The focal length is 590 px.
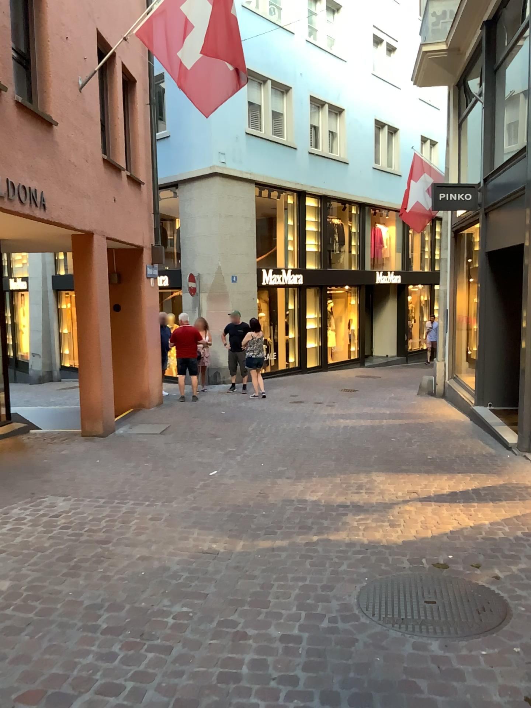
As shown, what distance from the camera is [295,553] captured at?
3541mm

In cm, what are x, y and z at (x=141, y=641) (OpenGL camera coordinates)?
(-52, -125, -250)

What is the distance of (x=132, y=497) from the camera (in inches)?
183

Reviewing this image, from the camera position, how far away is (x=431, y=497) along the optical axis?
4605 mm

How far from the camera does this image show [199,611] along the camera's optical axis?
2.78 m

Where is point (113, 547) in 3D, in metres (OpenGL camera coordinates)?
(-0.91, -1.22, -3.58)

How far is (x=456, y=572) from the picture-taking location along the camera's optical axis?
3.19 metres

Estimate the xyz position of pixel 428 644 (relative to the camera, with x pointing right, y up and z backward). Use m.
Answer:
(0.68, -1.24, -2.46)

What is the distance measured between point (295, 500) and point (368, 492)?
0.62 meters

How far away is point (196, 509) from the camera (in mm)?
4426

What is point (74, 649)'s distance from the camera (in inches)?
95.6

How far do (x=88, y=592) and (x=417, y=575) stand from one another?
1.72 meters

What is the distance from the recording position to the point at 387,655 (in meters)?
2.38

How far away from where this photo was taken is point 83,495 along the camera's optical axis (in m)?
4.69

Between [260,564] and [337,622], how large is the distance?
30.7 inches
